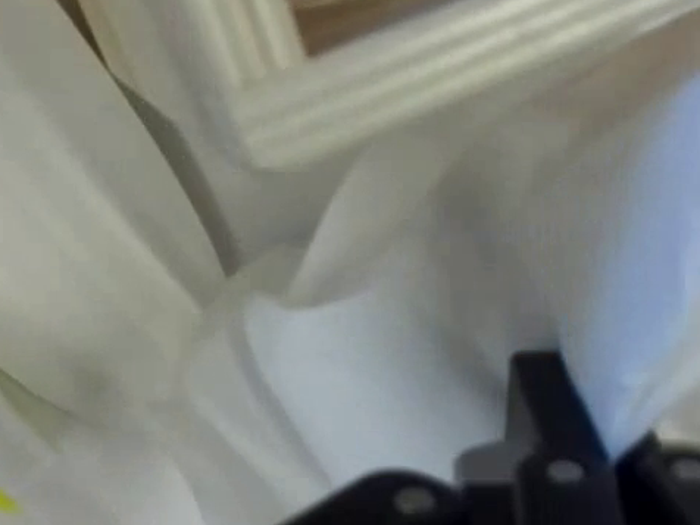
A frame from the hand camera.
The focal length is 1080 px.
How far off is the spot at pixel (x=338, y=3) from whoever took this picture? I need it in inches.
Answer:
5.5 in
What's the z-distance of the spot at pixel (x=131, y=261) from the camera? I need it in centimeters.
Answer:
24.6 cm
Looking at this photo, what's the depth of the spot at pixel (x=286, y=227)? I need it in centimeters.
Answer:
25.8 cm
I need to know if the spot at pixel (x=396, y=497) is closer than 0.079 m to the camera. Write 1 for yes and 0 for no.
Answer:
0
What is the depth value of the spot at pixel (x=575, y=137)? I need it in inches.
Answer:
6.4 in
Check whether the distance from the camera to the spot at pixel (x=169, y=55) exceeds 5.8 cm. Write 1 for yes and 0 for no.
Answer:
1
